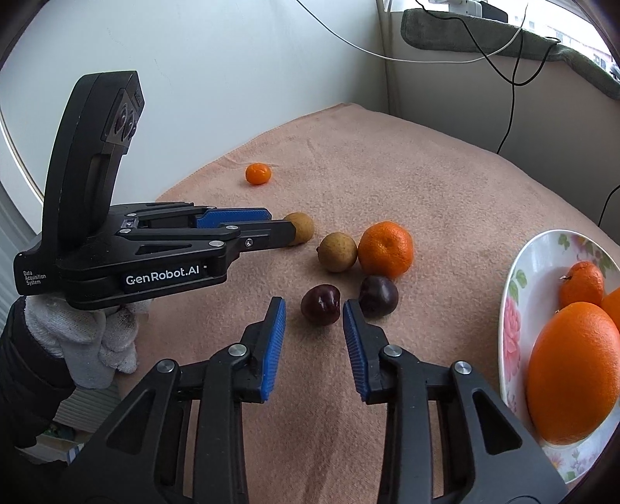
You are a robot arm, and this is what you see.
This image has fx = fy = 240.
(1) What's the actual width across the brown fruit at 336,251 (metres)? Answer in a sentence.
Solution: That'd be about 0.026 metres.
(2) The brown fruit at 336,251 and the small dark plum at 378,300: which one is nearer to the camera? Answer in a sentence.
Solution: Pretty sure it's the small dark plum.
